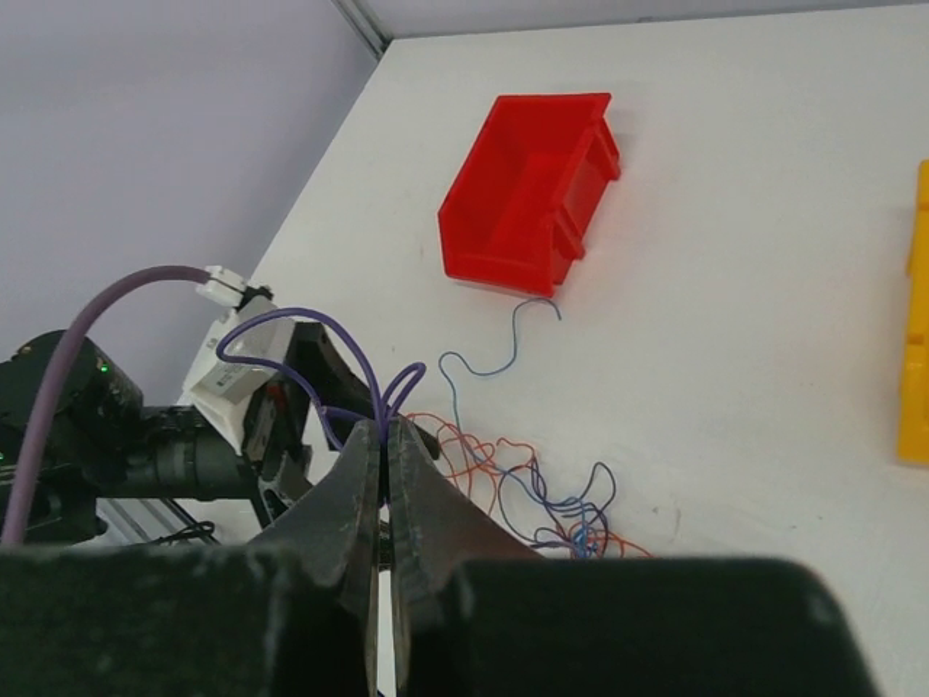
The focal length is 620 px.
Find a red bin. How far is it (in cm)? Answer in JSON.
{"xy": [542, 166], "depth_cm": 64.4}
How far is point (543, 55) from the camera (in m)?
0.72
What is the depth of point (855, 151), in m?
0.48
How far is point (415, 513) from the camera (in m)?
0.09
